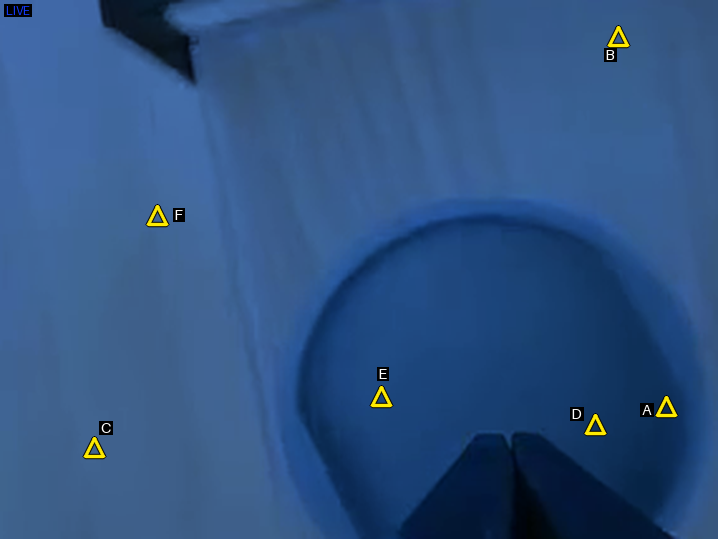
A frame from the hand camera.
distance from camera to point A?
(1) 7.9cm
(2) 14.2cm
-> (2) 14.2cm
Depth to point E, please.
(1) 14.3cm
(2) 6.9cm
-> (1) 14.3cm
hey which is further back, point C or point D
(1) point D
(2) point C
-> (2) point C
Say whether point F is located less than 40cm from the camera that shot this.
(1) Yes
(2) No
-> (1) Yes
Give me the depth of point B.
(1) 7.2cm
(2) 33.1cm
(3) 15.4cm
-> (3) 15.4cm
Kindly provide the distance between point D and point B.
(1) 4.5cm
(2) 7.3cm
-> (2) 7.3cm
